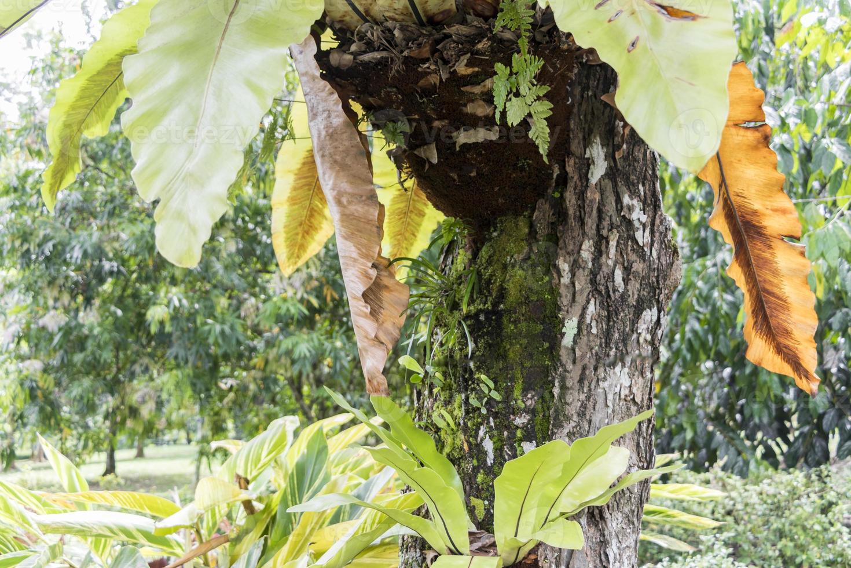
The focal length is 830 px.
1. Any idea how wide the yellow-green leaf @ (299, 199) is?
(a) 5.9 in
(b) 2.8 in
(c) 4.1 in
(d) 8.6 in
c
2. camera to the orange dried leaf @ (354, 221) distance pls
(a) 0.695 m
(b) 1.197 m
b
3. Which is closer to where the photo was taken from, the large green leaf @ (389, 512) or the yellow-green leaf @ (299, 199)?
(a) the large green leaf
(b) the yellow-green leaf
a
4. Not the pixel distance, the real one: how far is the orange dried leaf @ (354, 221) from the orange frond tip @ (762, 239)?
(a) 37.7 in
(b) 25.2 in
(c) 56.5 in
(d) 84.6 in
b
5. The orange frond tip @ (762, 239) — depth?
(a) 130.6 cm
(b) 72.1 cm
a
